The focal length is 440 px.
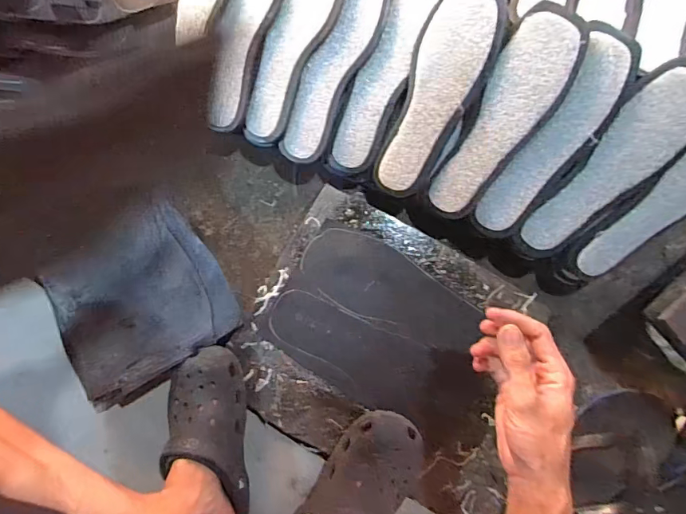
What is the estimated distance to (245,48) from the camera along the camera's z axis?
0.540 meters

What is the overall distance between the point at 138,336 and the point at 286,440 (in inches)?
9.16

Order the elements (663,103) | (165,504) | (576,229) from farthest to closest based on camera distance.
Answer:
(576,229), (663,103), (165,504)

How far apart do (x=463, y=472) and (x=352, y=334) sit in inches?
10.10

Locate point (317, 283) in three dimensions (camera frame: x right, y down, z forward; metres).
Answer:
(-0.035, 0.034, 0.575)

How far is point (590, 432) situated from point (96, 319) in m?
0.666

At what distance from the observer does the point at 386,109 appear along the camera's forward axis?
56.8cm

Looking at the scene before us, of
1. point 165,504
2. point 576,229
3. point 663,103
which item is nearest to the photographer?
point 165,504

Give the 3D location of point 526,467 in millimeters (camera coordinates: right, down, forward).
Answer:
(158, 185, 413)

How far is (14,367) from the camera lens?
0.555 m

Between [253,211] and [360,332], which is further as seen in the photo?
[253,211]

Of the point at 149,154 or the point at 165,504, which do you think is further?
the point at 149,154

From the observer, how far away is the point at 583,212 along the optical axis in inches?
22.34

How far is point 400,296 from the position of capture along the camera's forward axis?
0.572 metres

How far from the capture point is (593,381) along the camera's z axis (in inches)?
24.91

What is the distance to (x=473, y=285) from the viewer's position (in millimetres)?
590

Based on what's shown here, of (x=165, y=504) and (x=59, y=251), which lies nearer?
(x=165, y=504)

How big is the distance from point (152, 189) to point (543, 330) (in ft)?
1.725

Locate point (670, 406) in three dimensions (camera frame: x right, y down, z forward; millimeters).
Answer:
(444, 206, 671)

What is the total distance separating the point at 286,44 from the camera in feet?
1.813

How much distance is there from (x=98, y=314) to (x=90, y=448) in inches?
7.51

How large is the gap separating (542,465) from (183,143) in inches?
22.59

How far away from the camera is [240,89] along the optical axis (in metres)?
0.551
